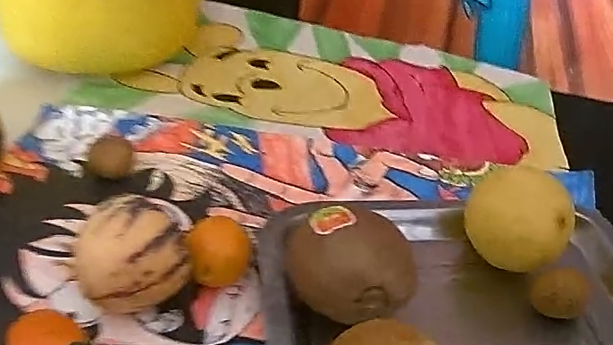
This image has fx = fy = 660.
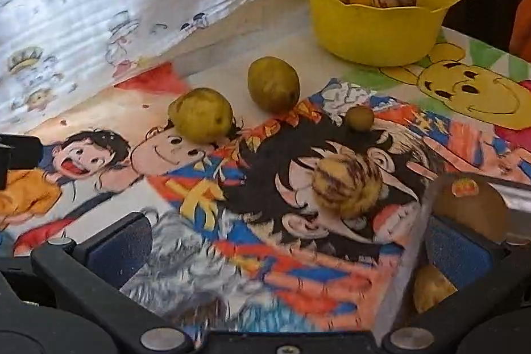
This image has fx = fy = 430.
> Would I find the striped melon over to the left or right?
Right
